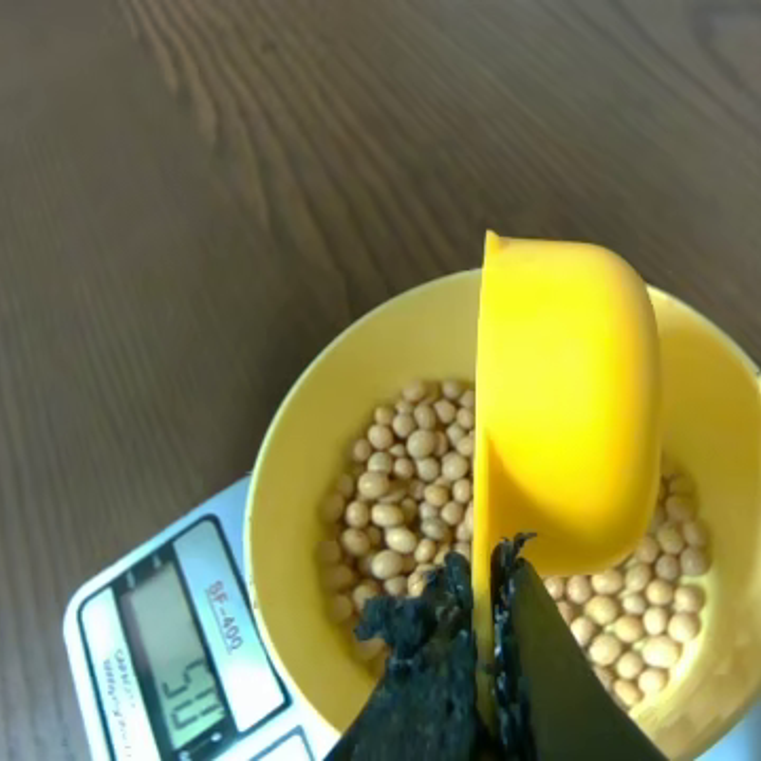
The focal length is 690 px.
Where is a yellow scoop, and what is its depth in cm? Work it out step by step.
Location: (565, 373)
Edges: (476, 446), (658, 450)
Apparent size = sqrt((658 - 476)^2 + (450 - 446)^2) = 182 px
Real size ≈ 2.9 cm
Depth = focal length * real size / apparent size = 690 * 2.9 / 182 = 11.0 cm
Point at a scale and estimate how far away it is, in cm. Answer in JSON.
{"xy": [189, 698], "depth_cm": 19.8}
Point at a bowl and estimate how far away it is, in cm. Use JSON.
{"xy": [730, 440], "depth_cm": 15.7}
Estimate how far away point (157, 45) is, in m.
0.420
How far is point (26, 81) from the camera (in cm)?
42.3
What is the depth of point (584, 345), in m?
0.105
